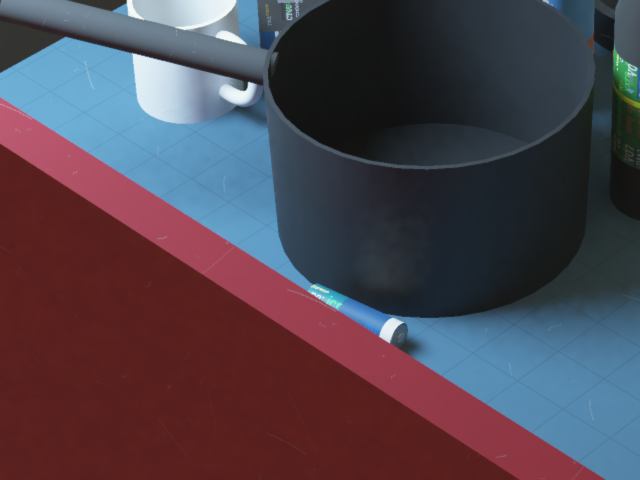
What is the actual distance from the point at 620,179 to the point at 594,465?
0.23 meters

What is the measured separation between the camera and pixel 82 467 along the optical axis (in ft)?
3.83

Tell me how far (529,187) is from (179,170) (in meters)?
0.27

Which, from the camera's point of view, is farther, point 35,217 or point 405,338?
point 405,338

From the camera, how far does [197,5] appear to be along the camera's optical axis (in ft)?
5.96

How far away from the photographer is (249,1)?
1.90m

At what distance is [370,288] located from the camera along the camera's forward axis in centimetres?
162.5

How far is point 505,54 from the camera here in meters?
1.73

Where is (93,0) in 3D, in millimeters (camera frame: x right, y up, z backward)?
(-188, 199, -2252)

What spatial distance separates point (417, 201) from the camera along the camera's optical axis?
157.2cm

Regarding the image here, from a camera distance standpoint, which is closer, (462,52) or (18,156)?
(18,156)

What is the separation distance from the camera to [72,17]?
165.7 cm

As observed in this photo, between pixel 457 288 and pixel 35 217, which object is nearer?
pixel 35 217

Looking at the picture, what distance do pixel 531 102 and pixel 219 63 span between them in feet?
0.70

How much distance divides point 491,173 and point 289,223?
0.15m

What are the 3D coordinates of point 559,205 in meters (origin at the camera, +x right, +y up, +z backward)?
(0.143, 0.021, -1.618)

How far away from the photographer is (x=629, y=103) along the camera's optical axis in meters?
1.64

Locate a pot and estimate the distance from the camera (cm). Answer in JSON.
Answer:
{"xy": [404, 114], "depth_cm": 177.0}
